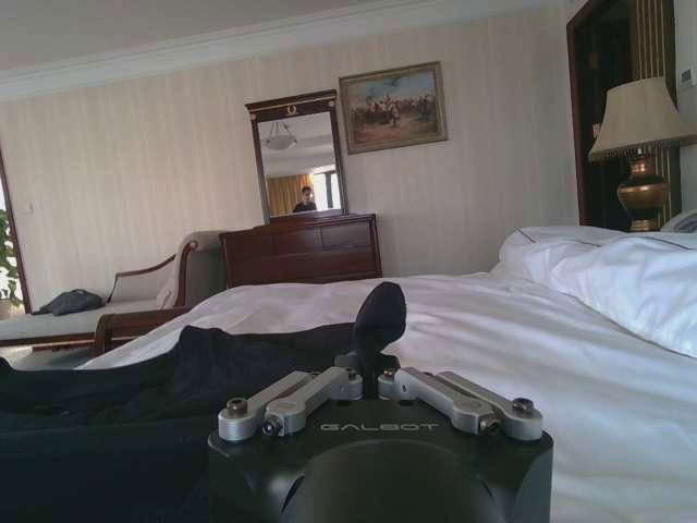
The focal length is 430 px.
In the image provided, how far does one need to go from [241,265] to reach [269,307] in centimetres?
211.1

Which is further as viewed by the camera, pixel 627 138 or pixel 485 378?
pixel 627 138

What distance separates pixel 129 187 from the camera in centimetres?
371.2

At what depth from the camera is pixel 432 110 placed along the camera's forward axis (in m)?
3.352

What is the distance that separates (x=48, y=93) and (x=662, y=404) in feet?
15.337

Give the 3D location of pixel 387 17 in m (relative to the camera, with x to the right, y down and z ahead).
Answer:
(0.337, -1.940, 3.317)

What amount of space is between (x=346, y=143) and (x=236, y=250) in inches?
48.47

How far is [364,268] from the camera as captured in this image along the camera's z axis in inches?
120.76

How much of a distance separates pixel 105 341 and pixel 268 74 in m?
2.609

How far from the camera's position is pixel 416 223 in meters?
3.472

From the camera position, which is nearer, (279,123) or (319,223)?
(319,223)

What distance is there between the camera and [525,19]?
3208 millimetres

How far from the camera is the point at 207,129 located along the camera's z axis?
3.580 metres

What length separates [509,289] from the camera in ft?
3.573

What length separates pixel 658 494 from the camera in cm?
31.8

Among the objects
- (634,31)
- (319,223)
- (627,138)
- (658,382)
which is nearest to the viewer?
(658,382)

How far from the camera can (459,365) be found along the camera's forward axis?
58.1 cm

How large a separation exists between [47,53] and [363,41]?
8.533 feet

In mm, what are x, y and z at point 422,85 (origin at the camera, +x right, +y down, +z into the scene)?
(612, -1415, 3339)

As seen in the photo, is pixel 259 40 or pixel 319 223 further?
pixel 259 40

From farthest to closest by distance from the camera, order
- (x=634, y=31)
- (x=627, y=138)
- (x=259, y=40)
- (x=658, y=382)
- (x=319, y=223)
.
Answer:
1. (x=259, y=40)
2. (x=319, y=223)
3. (x=634, y=31)
4. (x=627, y=138)
5. (x=658, y=382)

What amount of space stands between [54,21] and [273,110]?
5.444 ft

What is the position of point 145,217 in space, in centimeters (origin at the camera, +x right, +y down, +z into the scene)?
(-174.1, -42.3, 372.5)
